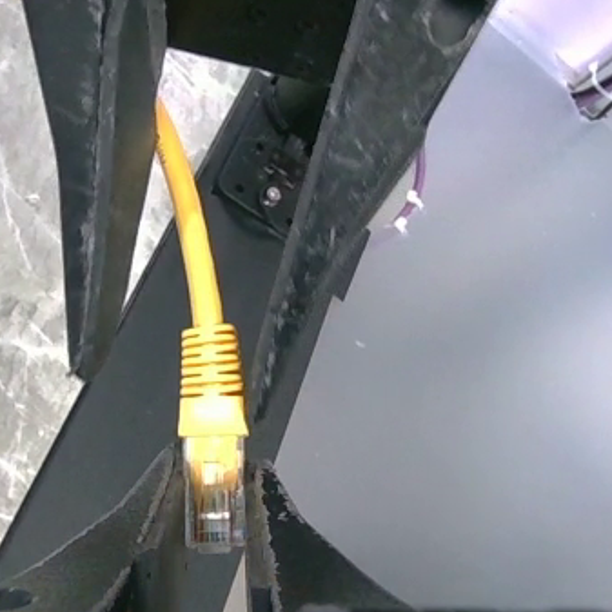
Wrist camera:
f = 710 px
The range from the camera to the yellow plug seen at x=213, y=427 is 14 centimeters.
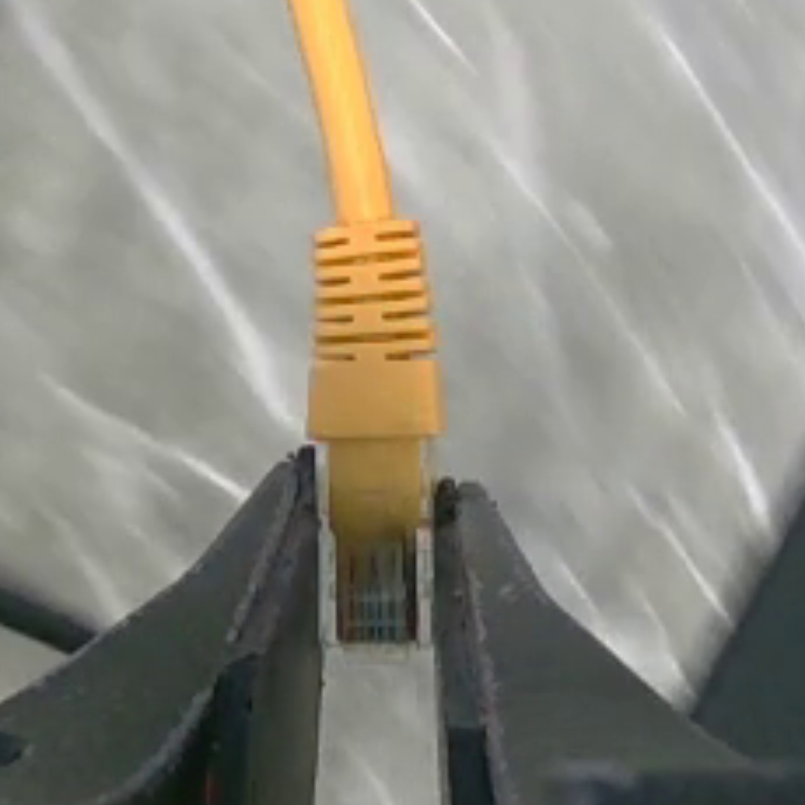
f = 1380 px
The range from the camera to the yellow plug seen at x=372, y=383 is 14 centimeters.
